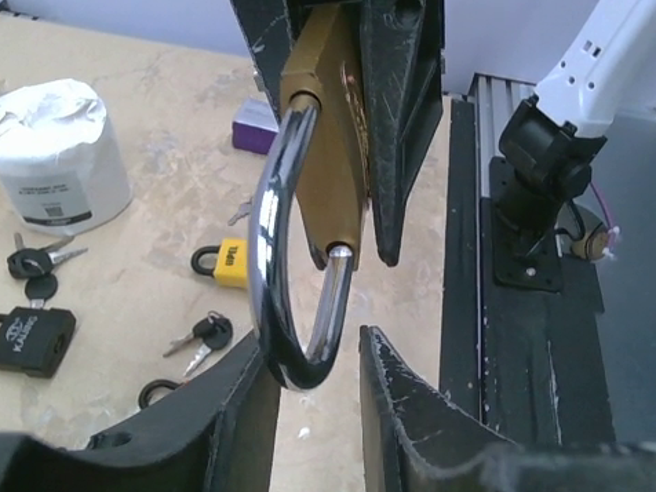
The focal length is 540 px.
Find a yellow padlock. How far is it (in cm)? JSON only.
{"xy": [228, 270], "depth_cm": 49.8}
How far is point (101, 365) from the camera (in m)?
0.450
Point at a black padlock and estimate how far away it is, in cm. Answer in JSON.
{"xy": [32, 339], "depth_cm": 43.0}
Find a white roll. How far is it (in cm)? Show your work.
Pixel: (44, 135)
Opposite edges: (25, 87), (81, 232)
Size in the image = sqrt((81 - 25)^2 + (232 - 87)^2) = 155 px
Physical size ≈ 14.2 cm
Distance from the camera = focal length * physical size / size in the image = 540 * 14.2 / 155 = 49.5 cm
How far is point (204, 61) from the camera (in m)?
0.760
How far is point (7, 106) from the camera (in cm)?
47.6
